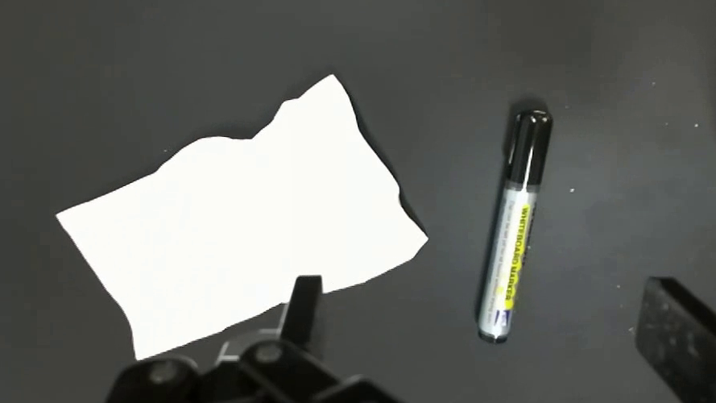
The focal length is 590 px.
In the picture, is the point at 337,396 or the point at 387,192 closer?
the point at 337,396

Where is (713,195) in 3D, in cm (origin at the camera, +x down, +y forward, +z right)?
(-0.3, 29.5, 18.1)

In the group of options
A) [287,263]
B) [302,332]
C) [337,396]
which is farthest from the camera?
[287,263]

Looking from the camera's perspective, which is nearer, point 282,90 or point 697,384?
point 697,384

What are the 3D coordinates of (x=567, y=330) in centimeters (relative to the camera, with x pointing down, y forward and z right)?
(7.3, 33.1, 12.0)

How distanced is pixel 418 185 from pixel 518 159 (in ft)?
0.180

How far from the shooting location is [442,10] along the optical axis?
0.960 ft

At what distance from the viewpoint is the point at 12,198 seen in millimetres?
370

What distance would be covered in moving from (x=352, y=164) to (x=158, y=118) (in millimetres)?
113

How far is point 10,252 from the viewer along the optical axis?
1.255ft

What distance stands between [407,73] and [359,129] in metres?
0.038

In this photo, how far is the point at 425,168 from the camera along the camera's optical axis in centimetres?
31.8

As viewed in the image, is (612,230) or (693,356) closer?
(693,356)

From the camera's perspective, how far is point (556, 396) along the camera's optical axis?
0.345m

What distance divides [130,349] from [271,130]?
0.182 m

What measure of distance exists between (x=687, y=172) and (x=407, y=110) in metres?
0.145

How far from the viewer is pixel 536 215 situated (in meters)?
0.315

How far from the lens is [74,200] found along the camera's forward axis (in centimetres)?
36.3

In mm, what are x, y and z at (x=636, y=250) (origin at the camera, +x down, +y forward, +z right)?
(26, 310, 149)

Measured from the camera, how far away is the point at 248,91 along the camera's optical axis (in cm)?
32.3

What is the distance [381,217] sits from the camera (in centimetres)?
32.8

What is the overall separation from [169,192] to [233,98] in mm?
69

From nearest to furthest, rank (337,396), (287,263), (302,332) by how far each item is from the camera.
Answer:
(337,396), (302,332), (287,263)
